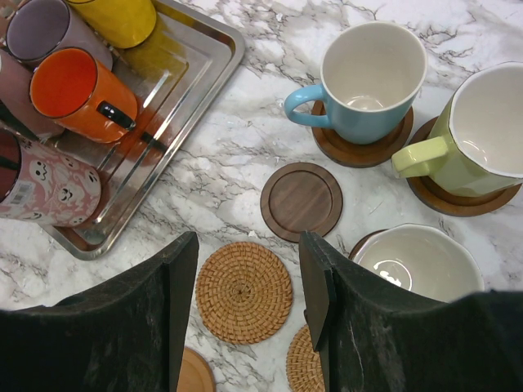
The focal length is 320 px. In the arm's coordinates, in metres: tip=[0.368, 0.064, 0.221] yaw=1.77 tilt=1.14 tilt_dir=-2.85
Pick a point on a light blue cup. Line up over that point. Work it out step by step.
Light blue cup: at (372, 68)
Spot straight below the gripper: (293, 261)
Gap right in the picture ≈ 0.089 m
Gap up in the picture ≈ 0.175 m
Picture right, in the arm's axes = (cos(yaw), sin(yaw)) = (cos(1.77), sin(1.77)) = (-0.198, 0.980)
Picture up, in the arm's axes = (-sin(yaw), cos(yaw)) = (-0.980, -0.198)
Move = gap right × picture right + gap up × picture up = 0.089 × (-0.198, 0.980) + 0.175 × (-0.980, -0.198) = (-0.189, 0.053) m
New position = tip + move = (0.368, 0.064) + (-0.189, 0.053) = (0.179, 0.117) m
Distance to move = √((-0.189)² + 0.053²) = 0.196 m
Lined up before the move (within 0.02 m)? 0.196 ≥ 0.02, so no
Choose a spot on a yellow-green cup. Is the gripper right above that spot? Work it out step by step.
Yellow-green cup: at (490, 123)
Spot straight below the gripper: (293, 261)
Gap right in the picture ≈ 0.174 m
Gap up in the picture ≈ 0.103 m
Picture right, in the arm's axes = (cos(yaw), sin(yaw)) = (cos(1.77), sin(1.77)) = (-0.198, 0.980)
Picture up, in the arm's axes = (-sin(yaw), cos(yaw)) = (-0.980, -0.198)
Move = gap right × picture right + gap up × picture up = 0.174 × (-0.198, 0.980) + 0.103 × (-0.980, -0.198) = (-0.135, 0.150) m
New position = tip + move = (0.368, 0.064) + (-0.135, 0.150) = (0.233, 0.214) m
Distance to move = √((-0.135)² + 0.150²) = 0.202 m
Lined up (within 0.02 m)? 0.202 ≥ 0.02, so no
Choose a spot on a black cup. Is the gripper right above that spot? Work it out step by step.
Black cup: at (417, 261)
Spot straight below the gripper: (293, 261)
Gap right in the picture ≈ 0.108 m
Gap up in the picture ≈ -0.006 m
Picture right, in the arm's axes = (cos(yaw), sin(yaw)) = (cos(1.77), sin(1.77)) = (-0.198, 0.980)
Picture up, in the arm's axes = (-sin(yaw), cos(yaw)) = (-0.980, -0.198)
Move = gap right × picture right + gap up × picture up = 0.108 × (-0.198, 0.980) + (-0.006) × (-0.980, -0.198) = (-0.016, 0.107) m
New position = tip + move = (0.368, 0.064) + (-0.016, 0.107) = (0.352, 0.171) m
Distance to move = √((-0.016)² + 0.107²) = 0.108 m
Lined up (within 0.02 m)? 0.108 ≥ 0.02, so no
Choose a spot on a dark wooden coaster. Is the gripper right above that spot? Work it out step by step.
Dark wooden coaster: at (301, 201)
Spot straight below the gripper: (293, 261)
Gap right in the picture ≈ 0.013 m
Gap up in the picture ≈ 0.063 m
Picture right, in the arm's axes = (cos(yaw), sin(yaw)) = (cos(1.77), sin(1.77)) = (-0.198, 0.980)
Picture up, in the arm's axes = (-sin(yaw), cos(yaw)) = (-0.980, -0.198)
Move = gap right × picture right + gap up × picture up = 0.013 × (-0.198, 0.980) + 0.063 × (-0.980, -0.198) = (-0.064, 0.000) m
New position = tip + move = (0.368, 0.064) + (-0.064, 0.000) = (0.304, 0.064) m
Distance to move = √((-0.064)² + 0.000²) = 0.064 m
Lined up (within 0.02 m)? 0.064 ≥ 0.02, so no
